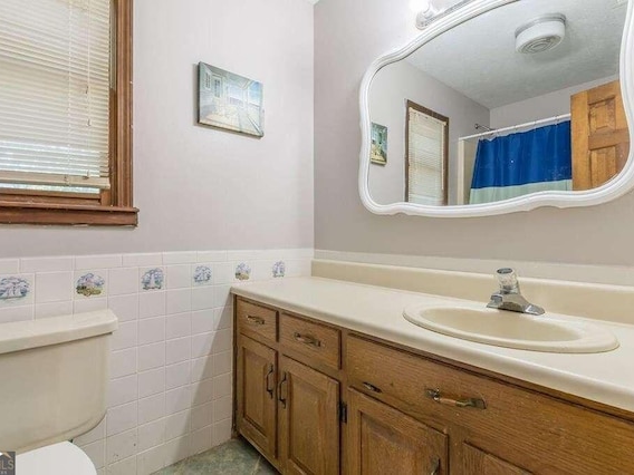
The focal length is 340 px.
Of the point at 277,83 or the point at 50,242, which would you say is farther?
the point at 277,83

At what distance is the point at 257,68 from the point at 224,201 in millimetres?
716

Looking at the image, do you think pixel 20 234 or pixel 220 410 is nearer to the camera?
pixel 20 234

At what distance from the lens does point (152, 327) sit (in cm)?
138

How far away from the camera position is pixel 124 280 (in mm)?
1307

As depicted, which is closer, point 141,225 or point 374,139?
point 141,225

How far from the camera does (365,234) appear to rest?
171 cm

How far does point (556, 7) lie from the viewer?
1139mm

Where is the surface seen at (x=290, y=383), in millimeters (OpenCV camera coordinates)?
(-101, 552, 1274)

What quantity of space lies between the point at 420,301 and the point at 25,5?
1.76 m

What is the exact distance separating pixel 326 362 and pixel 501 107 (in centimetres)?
112

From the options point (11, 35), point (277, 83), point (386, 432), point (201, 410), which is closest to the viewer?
point (386, 432)

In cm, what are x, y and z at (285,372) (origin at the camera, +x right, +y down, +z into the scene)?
(-12, 52, 130)

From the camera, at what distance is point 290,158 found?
187 cm

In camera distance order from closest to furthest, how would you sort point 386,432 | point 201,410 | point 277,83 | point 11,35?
point 386,432, point 11,35, point 201,410, point 277,83

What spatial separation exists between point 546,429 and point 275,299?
89cm

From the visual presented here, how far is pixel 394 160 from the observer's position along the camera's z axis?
5.23ft

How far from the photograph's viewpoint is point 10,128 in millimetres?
1104

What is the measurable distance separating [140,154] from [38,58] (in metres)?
0.45

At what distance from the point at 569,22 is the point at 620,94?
29 centimetres

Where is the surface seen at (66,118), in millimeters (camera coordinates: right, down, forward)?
(-933, -442, 1212)

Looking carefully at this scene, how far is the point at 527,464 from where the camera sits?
0.68 meters

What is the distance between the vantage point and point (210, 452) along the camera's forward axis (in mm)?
1531
